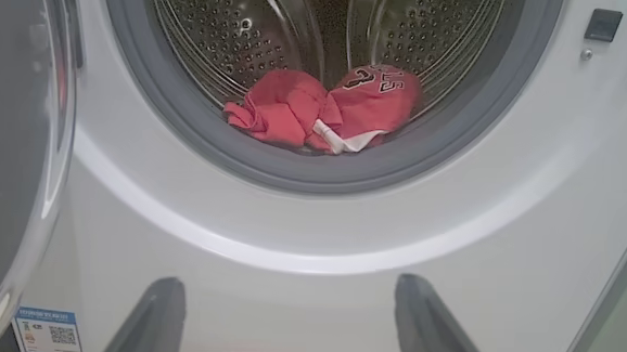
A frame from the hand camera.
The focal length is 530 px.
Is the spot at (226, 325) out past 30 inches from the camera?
no
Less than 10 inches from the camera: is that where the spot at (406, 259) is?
no
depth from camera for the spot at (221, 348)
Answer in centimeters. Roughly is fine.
That's 58 centimeters.
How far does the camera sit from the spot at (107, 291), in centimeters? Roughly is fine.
It's 55 centimeters away.
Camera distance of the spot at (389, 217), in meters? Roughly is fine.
About 0.52 meters.
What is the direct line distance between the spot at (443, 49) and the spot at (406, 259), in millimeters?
It's about 197 millimeters.
